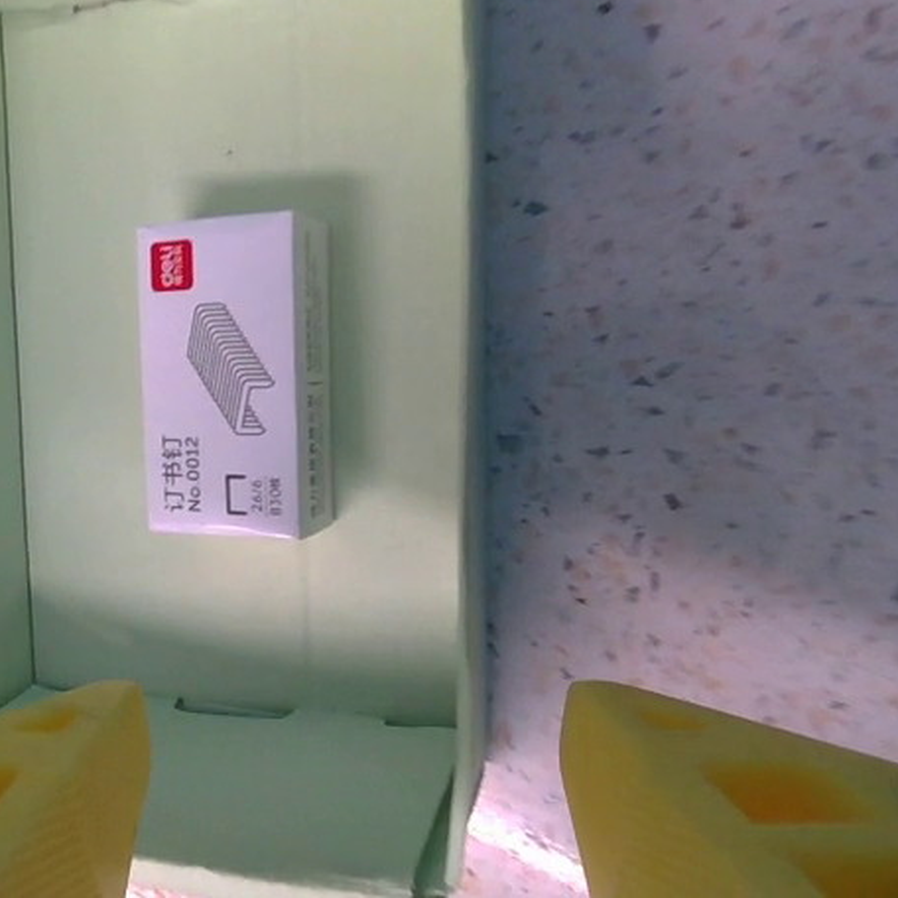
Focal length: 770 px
Tell me how wide the small white staple box is. (Unit: centimetres) Roughly is fine. Tell me briefly. Answer: The estimated width of the small white staple box is 3 centimeters.
How long is the small white staple box, as best you can tell in centimetres? Roughly is fine. Tell me briefly. Answer: The estimated length of the small white staple box is 5 centimeters.
What's the depth of the small white staple box in this frame in centimetres? Roughly is fine. Tell me briefly. Answer: The distance between the lens and the small white staple box is 13 centimeters.
